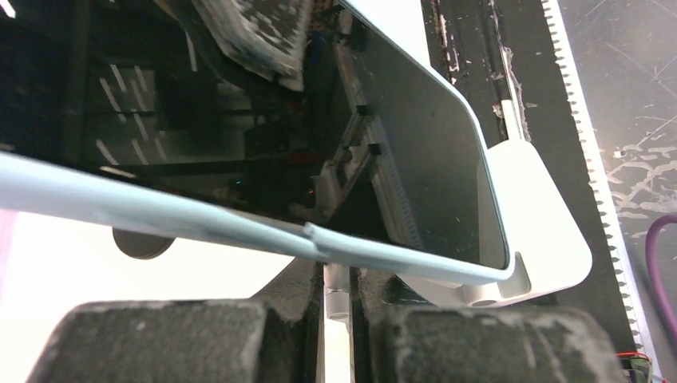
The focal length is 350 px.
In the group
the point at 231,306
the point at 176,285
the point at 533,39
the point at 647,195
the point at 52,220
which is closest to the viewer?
the point at 231,306

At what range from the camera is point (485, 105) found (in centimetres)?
38.9

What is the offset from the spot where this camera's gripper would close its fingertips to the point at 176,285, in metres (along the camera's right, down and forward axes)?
(-0.221, 0.105, 0.307)

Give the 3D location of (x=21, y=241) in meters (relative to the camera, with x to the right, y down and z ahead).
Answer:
(-0.530, 0.080, 0.563)

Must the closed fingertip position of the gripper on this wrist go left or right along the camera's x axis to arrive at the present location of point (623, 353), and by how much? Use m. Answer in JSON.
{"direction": "right", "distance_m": 0.240}

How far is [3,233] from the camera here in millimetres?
573

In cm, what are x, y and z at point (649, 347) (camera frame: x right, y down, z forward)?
(26.5, 13.4, 29.7)

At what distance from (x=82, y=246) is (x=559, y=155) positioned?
2.146 ft

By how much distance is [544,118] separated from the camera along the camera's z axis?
364 mm

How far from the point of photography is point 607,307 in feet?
1.020

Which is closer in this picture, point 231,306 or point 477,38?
point 231,306

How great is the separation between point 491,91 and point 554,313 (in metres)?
0.405

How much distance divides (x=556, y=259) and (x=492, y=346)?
0.107 metres

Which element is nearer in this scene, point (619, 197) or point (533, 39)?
point (619, 197)

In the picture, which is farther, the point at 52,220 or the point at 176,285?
the point at 52,220

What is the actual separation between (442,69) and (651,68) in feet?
0.670

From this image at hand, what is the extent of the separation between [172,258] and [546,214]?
0.467 m

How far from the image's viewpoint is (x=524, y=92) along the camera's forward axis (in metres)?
0.377

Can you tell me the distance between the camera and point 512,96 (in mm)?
380

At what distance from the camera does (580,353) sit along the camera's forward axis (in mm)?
32

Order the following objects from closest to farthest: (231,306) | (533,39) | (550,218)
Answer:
(231,306) < (550,218) < (533,39)

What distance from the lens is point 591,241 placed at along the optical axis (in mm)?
326

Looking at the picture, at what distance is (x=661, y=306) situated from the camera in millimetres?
300

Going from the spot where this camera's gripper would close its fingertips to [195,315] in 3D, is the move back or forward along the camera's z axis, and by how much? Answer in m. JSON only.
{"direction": "back", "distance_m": 0.115}

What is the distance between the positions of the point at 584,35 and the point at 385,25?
0.751 feet

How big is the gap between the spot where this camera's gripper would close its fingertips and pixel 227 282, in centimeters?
33.2

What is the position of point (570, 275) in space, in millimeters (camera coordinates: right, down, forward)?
(77, 28, 116)
